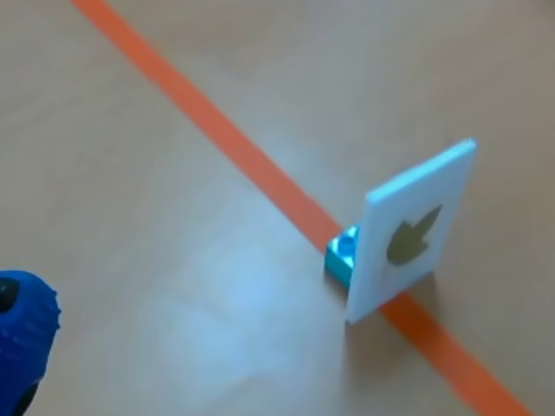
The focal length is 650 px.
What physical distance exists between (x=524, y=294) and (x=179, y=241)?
18.1 cm

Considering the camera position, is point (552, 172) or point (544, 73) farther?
point (544, 73)

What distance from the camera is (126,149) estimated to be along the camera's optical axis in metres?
0.38

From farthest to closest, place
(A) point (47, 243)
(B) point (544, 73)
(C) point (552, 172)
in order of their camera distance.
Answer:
(B) point (544, 73), (C) point (552, 172), (A) point (47, 243)

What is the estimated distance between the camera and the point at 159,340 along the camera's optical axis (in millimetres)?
310

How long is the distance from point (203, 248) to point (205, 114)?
3.72 inches

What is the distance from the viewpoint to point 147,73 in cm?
41.5

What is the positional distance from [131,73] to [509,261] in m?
0.25

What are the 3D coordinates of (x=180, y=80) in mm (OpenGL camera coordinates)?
(-60, 79, -412)

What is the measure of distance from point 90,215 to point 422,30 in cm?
24.9

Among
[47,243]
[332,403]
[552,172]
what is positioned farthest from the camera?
[552,172]

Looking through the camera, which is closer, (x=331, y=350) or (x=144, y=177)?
(x=331, y=350)

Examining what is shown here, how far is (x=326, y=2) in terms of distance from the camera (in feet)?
1.50

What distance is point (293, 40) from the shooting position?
0.43 metres

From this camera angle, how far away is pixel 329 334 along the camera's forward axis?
0.32 metres

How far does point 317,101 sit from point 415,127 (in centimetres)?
6.1

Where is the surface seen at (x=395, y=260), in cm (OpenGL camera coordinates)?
(5.5, -2.5, -30.7)

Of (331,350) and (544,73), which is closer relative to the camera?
(331,350)

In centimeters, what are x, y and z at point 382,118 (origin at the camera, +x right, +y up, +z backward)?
(6.3, 5.3, -39.8)

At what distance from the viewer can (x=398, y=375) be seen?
304mm

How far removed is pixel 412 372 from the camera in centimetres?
30.5

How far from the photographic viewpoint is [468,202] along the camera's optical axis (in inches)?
14.37

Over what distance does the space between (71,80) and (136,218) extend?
11.5cm
